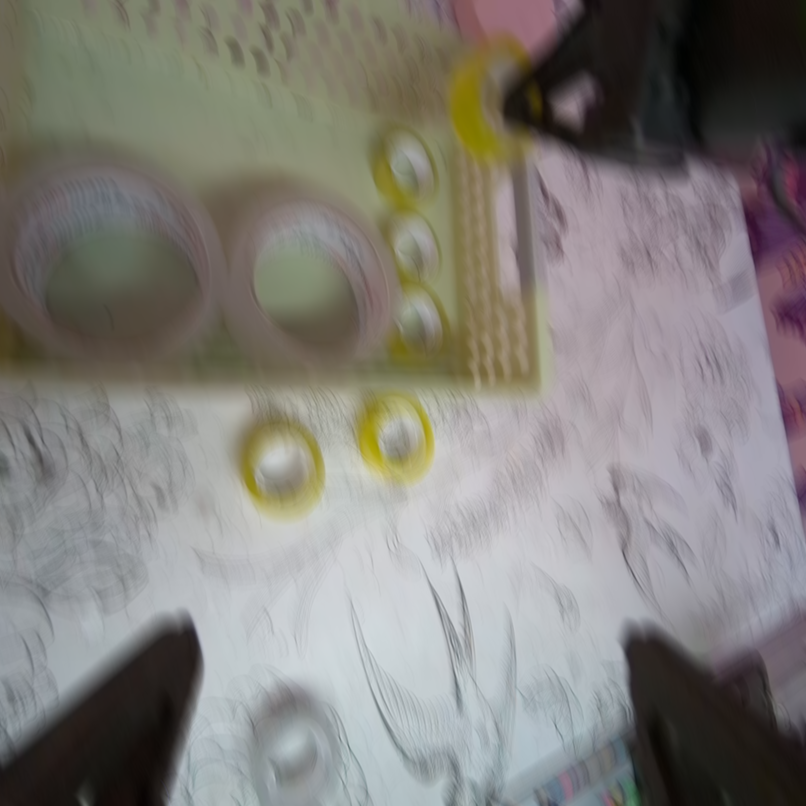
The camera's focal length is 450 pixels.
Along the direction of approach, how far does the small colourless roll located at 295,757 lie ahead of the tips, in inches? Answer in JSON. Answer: {"result_in": 3.2}
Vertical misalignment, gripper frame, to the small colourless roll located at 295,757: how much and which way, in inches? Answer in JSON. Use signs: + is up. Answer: {"up_in": -8.0}
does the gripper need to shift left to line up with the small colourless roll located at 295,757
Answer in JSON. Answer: {"result": true}
